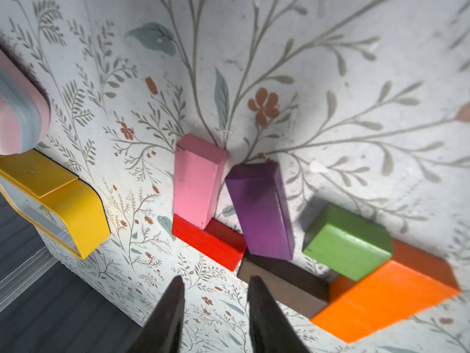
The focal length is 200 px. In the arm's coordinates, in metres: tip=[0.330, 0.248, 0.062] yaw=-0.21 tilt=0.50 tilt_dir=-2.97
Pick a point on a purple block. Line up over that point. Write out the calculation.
Purple block: pixel (254, 181)
Spot straight below the gripper: (249, 225)
Offset right in the image ~ -0.001 m
Offset up in the image ~ 0.032 m
Image right, in the arm's axes = (cos(yaw), sin(yaw)) = (cos(-0.21), sin(-0.21)) = (0.978, -0.208)
Image up, in the arm's axes = (-sin(yaw), cos(yaw)) = (0.208, 0.978)
Move = offset right * image right + offset up * image up = -0.001 * (0.978, -0.208) + 0.032 * (0.208, 0.978) = (0.006, 0.032) m
New position = tip + move = (0.330, 0.248) + (0.006, 0.032) = (0.336, 0.280) m
Distance to move = sqrt(0.006**2 + 0.032**2) = 0.033 m
Already lined up (within 0.02 m)? 0.033 >= 0.02, so no
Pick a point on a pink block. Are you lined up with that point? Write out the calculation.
Pink block: pixel (199, 157)
Spot straight below the gripper: (249, 225)
Offset right in the image ~ -0.033 m
Offset up in the image ~ 0.037 m
Image right, in the arm's axes = (cos(yaw), sin(yaw)) = (cos(-0.21), sin(-0.21)) = (0.978, -0.208)
Image up, in the arm's axes = (-sin(yaw), cos(yaw)) = (0.208, 0.978)
Move = offset right * image right + offset up * image up = -0.033 * (0.978, -0.208) + 0.037 * (0.208, 0.978) = (-0.025, 0.043) m
New position = tip + move = (0.330, 0.248) + (-0.025, 0.043) = (0.305, 0.291) m
Distance to move = sqrt((-0.025)**2 + 0.043**2) = 0.050 m
Lined up (within 0.02 m)? 0.050 >= 0.02, so no
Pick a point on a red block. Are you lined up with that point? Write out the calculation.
Red block: pixel (217, 240)
Spot straight below the gripper: (249, 225)
Offset right in the image ~ -0.022 m
Offset up in the image ~ -0.030 m
Image right, in the arm's axes = (cos(yaw), sin(yaw)) = (cos(-0.21), sin(-0.21)) = (0.978, -0.208)
Image up, in the arm's axes = (-sin(yaw), cos(yaw)) = (0.208, 0.978)
Move = offset right * image right + offset up * image up = -0.022 * (0.978, -0.208) + (-0.030) * (0.208, 0.978) = (-0.028, -0.025) m
New position = tip + move = (0.330, 0.248) + (-0.028, -0.025) = (0.302, 0.223) m
Distance to move = sqrt((-0.028)**2 + (-0.025)**2) = 0.038 m
Lined up (within 0.02 m)? 0.038 >= 0.02, so no
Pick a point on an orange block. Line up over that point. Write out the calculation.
Orange block: pixel (414, 281)
Spot straight below the gripper: (249, 225)
Offset right in the image ~ 0.082 m
Offset up in the image ~ 0.002 m
Image right, in the arm's axes = (cos(yaw), sin(yaw)) = (cos(-0.21), sin(-0.21)) = (0.978, -0.208)
Image up, in the arm's axes = (-sin(yaw), cos(yaw)) = (0.208, 0.978)
Move = offset right * image right + offset up * image up = 0.082 * (0.978, -0.208) + 0.002 * (0.208, 0.978) = (0.081, -0.015) m
New position = tip + move = (0.330, 0.248) + (0.081, -0.015) = (0.411, 0.233) m
Distance to move = sqrt(0.081**2 + (-0.015)**2) = 0.082 m
Already lined up (within 0.02 m)? 0.082 >= 0.02, so no
